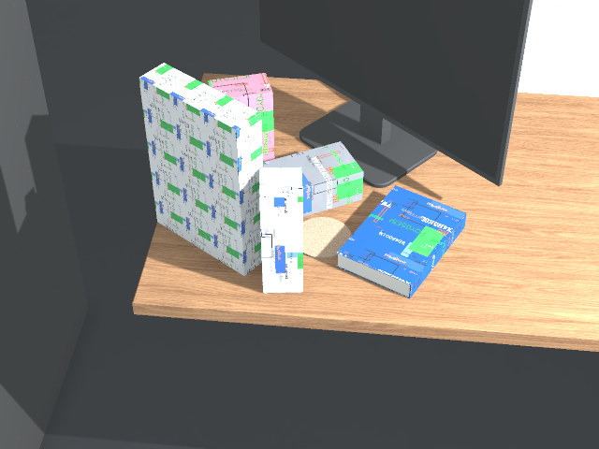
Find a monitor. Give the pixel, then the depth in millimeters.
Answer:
(407, 77), 1753 millimeters

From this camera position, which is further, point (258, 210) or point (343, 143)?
point (343, 143)

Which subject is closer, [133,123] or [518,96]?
[518,96]

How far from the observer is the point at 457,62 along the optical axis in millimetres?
1648

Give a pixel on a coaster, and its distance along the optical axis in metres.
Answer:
[324,237], 1.740 metres

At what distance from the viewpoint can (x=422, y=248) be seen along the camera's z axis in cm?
168.0

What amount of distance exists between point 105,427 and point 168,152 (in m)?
0.970

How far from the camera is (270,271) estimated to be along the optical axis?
1618mm

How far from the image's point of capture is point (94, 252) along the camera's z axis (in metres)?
2.799

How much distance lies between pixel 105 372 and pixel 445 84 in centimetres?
121.3

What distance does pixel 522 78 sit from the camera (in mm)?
3243

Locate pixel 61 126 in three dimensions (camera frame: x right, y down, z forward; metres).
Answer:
(-0.732, -0.300, 3.207)

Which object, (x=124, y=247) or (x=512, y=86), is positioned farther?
(x=124, y=247)

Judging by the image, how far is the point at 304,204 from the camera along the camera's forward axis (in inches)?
69.47

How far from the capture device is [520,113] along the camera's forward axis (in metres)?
1.999

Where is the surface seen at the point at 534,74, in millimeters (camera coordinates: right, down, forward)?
(728, -465, 3229)

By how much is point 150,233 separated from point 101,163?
1.149 ft

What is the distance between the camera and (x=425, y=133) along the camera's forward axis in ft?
5.867

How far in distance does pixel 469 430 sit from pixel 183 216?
39.33 inches
